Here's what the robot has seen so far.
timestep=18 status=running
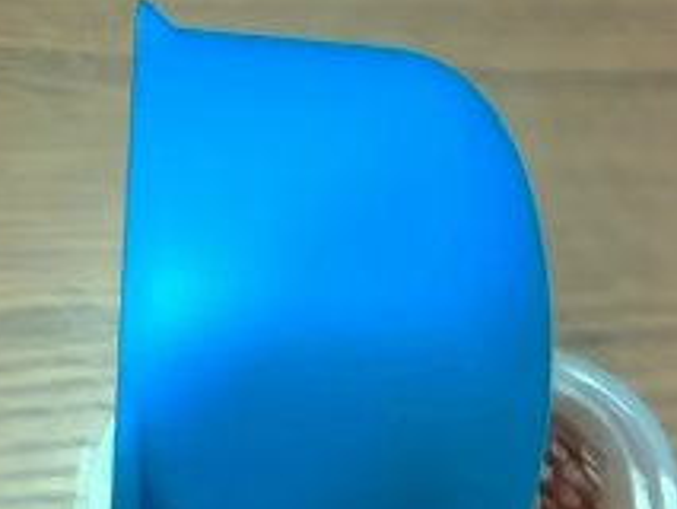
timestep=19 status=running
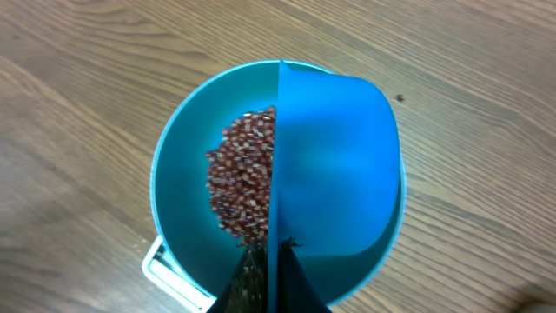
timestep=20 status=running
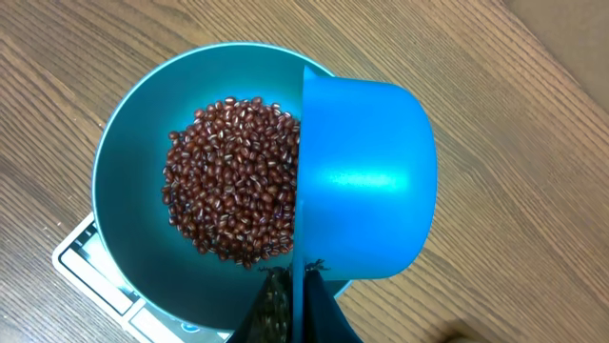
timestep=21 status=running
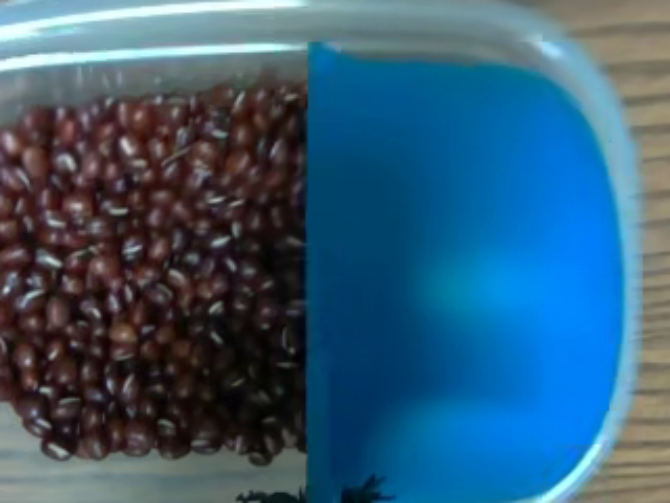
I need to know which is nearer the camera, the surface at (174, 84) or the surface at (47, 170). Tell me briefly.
The surface at (47, 170).
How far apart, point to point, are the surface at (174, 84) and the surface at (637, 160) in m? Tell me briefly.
I'd say 0.143 m.
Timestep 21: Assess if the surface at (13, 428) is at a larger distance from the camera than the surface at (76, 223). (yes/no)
yes
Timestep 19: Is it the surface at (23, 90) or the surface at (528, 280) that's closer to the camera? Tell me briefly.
The surface at (528, 280), by the look of it.
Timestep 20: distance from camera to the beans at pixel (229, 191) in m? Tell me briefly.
The depth is 0.215 m.
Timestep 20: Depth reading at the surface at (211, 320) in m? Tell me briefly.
Its depth is about 0.173 m.
